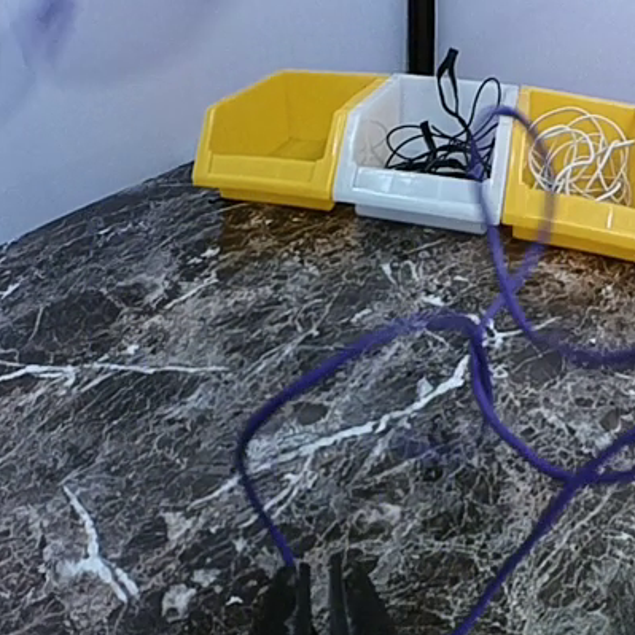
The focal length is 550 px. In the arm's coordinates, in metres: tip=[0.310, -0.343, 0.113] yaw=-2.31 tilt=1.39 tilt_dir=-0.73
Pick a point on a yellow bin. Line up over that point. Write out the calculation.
Yellow bin: pixel (242, 161)
Going straight down, the gripper lands: below the image
Offset right in the image ≈ -0.059 m
Offset up in the image ≈ 0.357 m
Image right, in the arm's axes = (cos(yaw), sin(yaw)) = (cos(-2.31), sin(-2.31)) = (-0.674, -0.739)
Image up, in the arm's axes = (-sin(yaw), cos(yaw)) = (0.739, -0.674)
Move = offset right * image right + offset up * image up = -0.059 * (-0.674, -0.739) + 0.357 * (0.739, -0.674) = (0.304, -0.197) m
New position = tip + move = (0.310, -0.343) + (0.304, -0.197) = (0.614, -0.540) m
Distance to move = sqrt(0.304^2 + (-0.197)^2) = 0.362 m
Lined up before moving (within 0.02 m)? 0.362 >= 0.02, so no
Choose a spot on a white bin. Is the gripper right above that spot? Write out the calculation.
White bin: pixel (382, 193)
Going straight down, the gripper lands: below the image
Offset right in the image ≈ 0.045 m
Offset up in the image ≈ 0.306 m
Image right, in the arm's axes = (cos(yaw), sin(yaw)) = (cos(-2.31), sin(-2.31)) = (-0.674, -0.739)
Image up, in the arm's axes = (-sin(yaw), cos(yaw)) = (0.739, -0.674)
Move = offset right * image right + offset up * image up = 0.045 * (-0.674, -0.739) + 0.306 * (0.739, -0.674) = (0.196, -0.239) m
New position = tip + move = (0.310, -0.343) + (0.196, -0.239) = (0.506, -0.582) m
Distance to move = sqrt(0.196^2 + (-0.239)^2) = 0.309 m
Lined up (within 0.02 m)? 0.309 >= 0.02, so no
